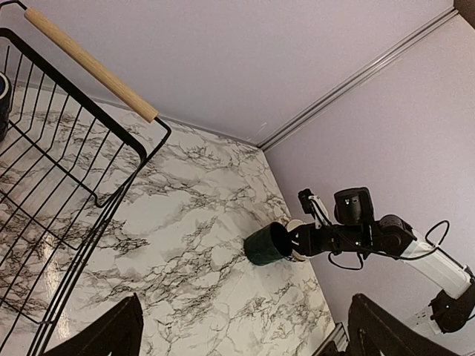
(1) I'm trying to aim at the handle — tell me the sideways and up/down shift. Use metres.
Solution: Shift 0.222 m left and 0.154 m up.
(2) Give the along-axis distance from the fingertip plane to the handle. Use metres.
Solution: That'd be 0.209 m.
